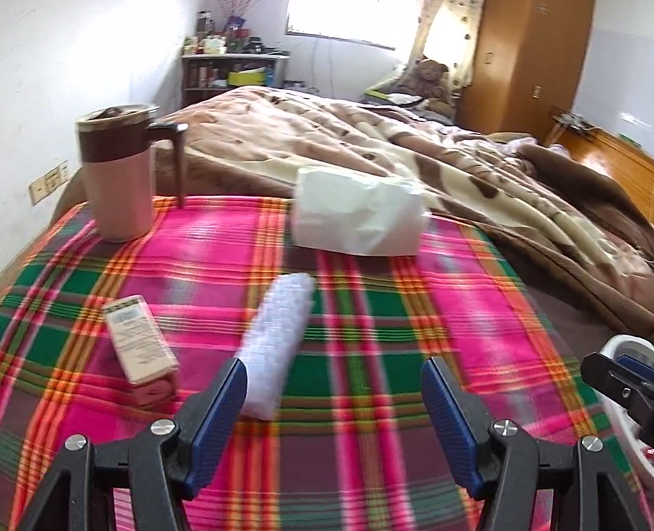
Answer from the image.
camera range to the spot at pixel x=414, y=299 - 29.3 centimetres
the small box at pixel x=140, y=338 / the plaid blanket at pixel x=390, y=317 distance - 19.5 centimetres
d(the spot at pixel x=310, y=469, the white foam roll at pixel x=277, y=338) - 8.3 centimetres
additional distance the plaid blanket at pixel x=390, y=317 beyond the spot at pixel x=141, y=407 - 10.7 centimetres
the small box at pixel x=140, y=338 camera distance - 17.2 centimetres
the white foam roll at pixel x=277, y=338 depth - 19.3 centimetres
depth offset the spot at pixel x=215, y=80 relative to the spot at pixel x=387, y=422 - 179.4 centimetres
the spot at pixel x=102, y=92 vs the spot at pixel x=255, y=278 closest - the spot at pixel x=255, y=278
